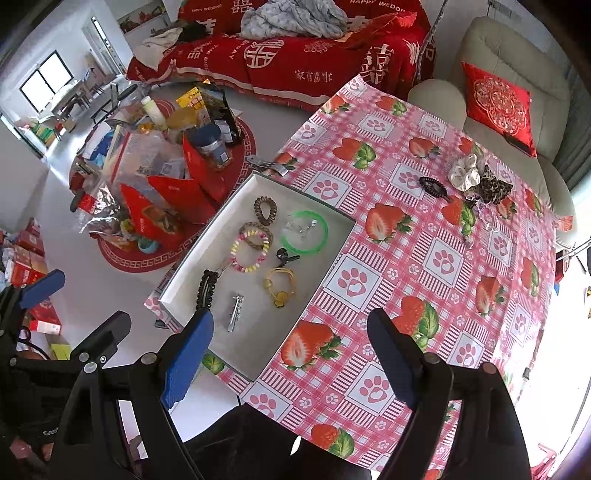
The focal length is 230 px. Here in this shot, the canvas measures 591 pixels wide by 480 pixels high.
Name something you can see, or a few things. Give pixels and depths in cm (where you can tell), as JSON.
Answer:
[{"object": "green bangle", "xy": [304, 230]}, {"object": "silver clip", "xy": [236, 308], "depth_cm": 34.2}, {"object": "black hair tie", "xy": [433, 187]}, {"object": "grey tray", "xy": [236, 354], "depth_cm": 32.0}, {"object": "pastel bead bracelet", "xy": [249, 250]}, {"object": "black beaded clip", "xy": [206, 288], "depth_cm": 35.2}]

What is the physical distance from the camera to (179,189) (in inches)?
19.65

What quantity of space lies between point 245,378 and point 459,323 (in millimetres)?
359

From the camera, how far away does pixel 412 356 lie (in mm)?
74

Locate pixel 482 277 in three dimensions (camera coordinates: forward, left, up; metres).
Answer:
(0.314, -0.368, -0.049)

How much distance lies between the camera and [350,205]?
39.3 centimetres

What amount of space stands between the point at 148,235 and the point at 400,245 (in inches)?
22.37

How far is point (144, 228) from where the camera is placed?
0.484m

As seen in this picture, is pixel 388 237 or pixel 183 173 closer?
pixel 388 237

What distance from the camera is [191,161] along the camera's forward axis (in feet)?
1.753

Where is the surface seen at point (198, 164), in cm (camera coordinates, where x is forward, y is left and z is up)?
(55.9, 25.0, 24.3)

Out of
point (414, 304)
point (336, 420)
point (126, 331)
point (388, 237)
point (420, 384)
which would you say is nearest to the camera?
point (420, 384)

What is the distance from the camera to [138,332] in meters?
0.892

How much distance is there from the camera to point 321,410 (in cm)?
28.4

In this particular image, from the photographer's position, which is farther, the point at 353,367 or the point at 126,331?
the point at 353,367

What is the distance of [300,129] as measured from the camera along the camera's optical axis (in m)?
0.474

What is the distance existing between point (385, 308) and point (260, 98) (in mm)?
1491

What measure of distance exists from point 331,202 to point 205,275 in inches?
9.96
